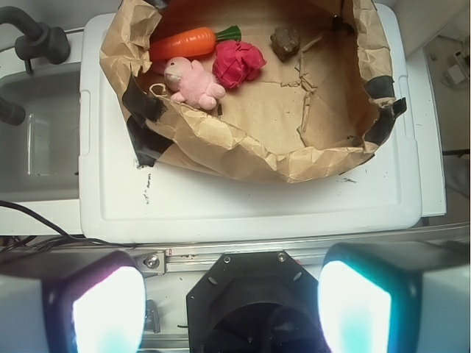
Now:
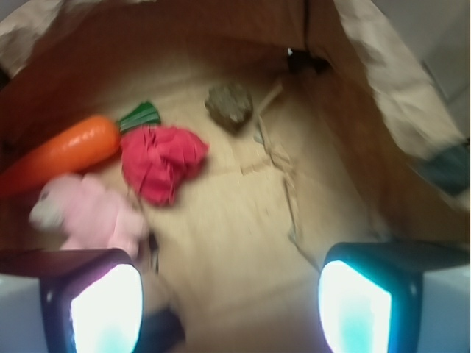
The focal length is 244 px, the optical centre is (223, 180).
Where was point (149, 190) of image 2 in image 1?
[227, 77]
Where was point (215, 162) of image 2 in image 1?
[266, 75]
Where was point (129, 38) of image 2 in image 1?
out of view
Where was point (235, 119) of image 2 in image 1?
[286, 49]
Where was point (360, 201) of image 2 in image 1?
[347, 122]
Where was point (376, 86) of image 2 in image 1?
[359, 43]
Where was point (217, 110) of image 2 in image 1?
[277, 41]
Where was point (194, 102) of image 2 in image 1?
[263, 34]
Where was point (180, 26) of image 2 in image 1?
out of view
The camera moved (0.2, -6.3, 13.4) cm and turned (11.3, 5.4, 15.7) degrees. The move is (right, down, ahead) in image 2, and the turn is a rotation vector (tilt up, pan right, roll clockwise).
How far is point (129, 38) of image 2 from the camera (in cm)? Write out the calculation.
In image 1: out of view, so can't triangulate
Depth by eye ≈ 16.0 cm
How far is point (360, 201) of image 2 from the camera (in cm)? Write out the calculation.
In image 1: (347, 122)
Lens distortion: small
With the camera's turn undone = (347, 122) rotated by (-11.3, -5.4, -15.7) degrees = (303, 146)
Shift in x = 303 − 360 = -57 px
Pixels from centre = 303 − 223 = 80 px
Depth = (focal length × move right − pixels from centre × move ahead) / shift = (244 × 0.2 − 80 × 13.4) / (-57) = (48.8 − 1072) / (-57) = -1023.2 / (-57) = 18.0 cm
